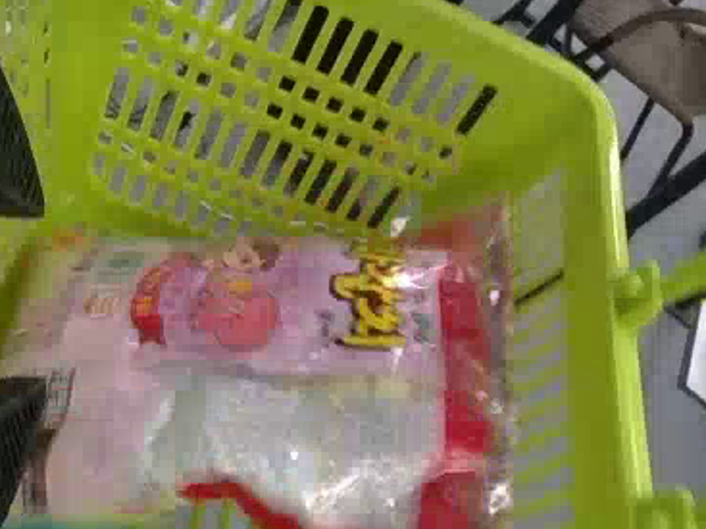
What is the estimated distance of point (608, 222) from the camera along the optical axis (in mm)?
292

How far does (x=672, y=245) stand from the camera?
6.947 feet

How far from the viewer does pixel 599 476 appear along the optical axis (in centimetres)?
23.6

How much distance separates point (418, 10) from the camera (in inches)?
12.96

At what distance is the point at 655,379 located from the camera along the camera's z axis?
1.818 metres

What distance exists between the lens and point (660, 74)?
1.620 m

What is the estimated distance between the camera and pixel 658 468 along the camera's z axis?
5.469 feet

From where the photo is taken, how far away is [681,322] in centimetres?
197.8
